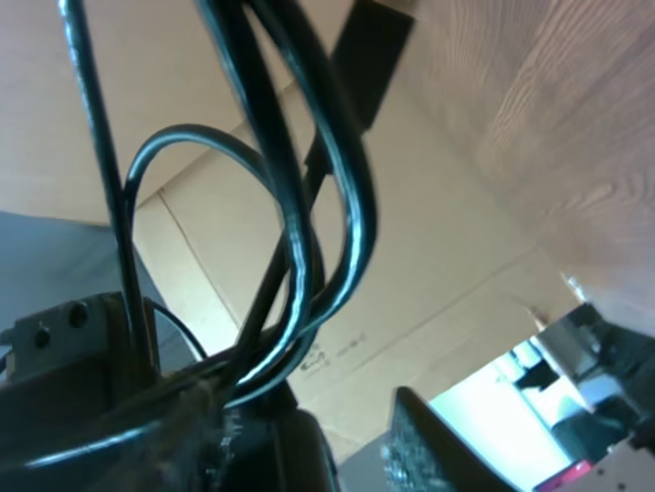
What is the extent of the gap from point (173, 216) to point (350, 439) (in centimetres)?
70.7

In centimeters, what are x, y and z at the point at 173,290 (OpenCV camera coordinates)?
(-40.2, 11.6, 114.9)

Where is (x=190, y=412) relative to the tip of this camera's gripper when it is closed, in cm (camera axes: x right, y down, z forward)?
(-2.1, -0.5, -1.8)

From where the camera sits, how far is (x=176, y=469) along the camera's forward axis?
65 mm

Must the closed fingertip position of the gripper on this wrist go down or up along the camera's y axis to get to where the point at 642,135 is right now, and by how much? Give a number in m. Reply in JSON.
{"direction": "up", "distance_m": 0.131}

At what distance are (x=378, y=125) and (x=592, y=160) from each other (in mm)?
586

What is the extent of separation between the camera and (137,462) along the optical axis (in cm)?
6.1

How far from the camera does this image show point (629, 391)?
333.9 centimetres

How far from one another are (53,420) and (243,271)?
99.8 centimetres

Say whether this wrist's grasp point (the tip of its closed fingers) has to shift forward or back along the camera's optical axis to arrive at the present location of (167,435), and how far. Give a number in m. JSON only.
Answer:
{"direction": "back", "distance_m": 0.027}

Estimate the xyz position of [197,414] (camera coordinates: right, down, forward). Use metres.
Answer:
(-0.023, 0.029, 0.076)

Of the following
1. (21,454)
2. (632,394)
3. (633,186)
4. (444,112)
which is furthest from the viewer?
(632,394)

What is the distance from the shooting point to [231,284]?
1111mm

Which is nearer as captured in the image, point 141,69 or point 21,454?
point 21,454

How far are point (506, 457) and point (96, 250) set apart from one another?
12.375 ft

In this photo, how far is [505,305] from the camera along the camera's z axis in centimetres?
96.6

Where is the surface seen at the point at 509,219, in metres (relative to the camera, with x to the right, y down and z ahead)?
(0.393, -0.058, 0.968)

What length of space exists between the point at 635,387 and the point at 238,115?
3.664 meters

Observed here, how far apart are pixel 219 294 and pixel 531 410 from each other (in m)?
3.124

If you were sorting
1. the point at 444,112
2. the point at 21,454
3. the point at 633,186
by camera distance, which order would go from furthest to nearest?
the point at 444,112 → the point at 633,186 → the point at 21,454

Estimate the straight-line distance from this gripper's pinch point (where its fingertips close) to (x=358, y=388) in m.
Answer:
0.983

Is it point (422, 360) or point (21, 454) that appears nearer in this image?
point (21, 454)

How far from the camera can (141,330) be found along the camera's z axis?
0.482ft

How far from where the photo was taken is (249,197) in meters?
1.104

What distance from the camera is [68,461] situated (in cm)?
11.1

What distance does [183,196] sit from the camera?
115.0 centimetres

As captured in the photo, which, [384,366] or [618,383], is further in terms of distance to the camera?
[618,383]
